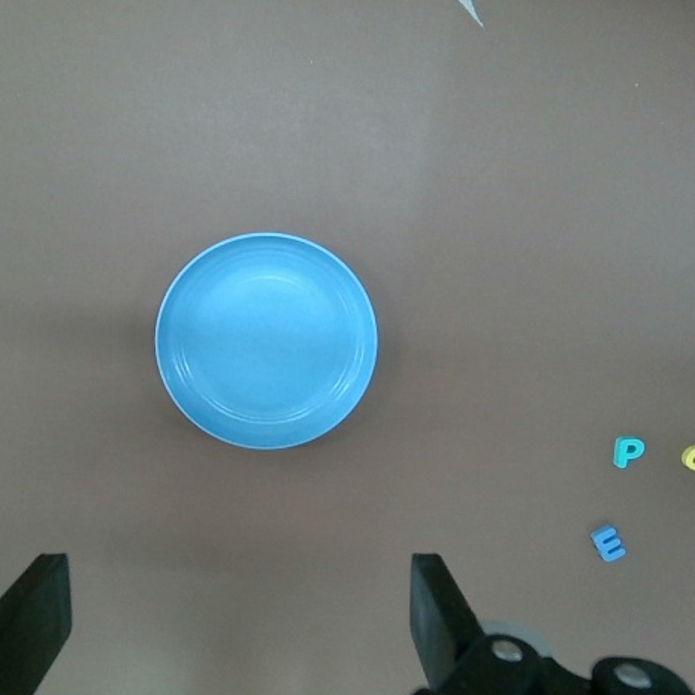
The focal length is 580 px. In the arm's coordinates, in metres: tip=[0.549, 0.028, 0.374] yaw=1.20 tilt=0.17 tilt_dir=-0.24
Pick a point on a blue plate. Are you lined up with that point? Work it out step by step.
Blue plate: pixel (265, 337)
Spot straight below the gripper: (256, 312)
Error right in the image ~ 0.006 m
Error up in the image ~ -0.022 m
Image right, in the arm's axes = (cos(yaw), sin(yaw)) = (cos(1.20), sin(1.20)) = (0.362, 0.932)
Image up, in the arm's axes = (-sin(yaw), cos(yaw)) = (-0.932, 0.362)
Move = error right * image right + error up * image up = 0.006 * (0.362, 0.932) + (-0.022) * (-0.932, 0.362) = (0.023, -0.002) m
New position = tip + move = (0.549, 0.028) + (0.023, -0.002) = (0.572, 0.026) m
Distance to move = sqrt(0.023**2 + (-0.002)**2) = 0.023 m
Lined up (within 0.02 m)? 0.023 >= 0.02, so no
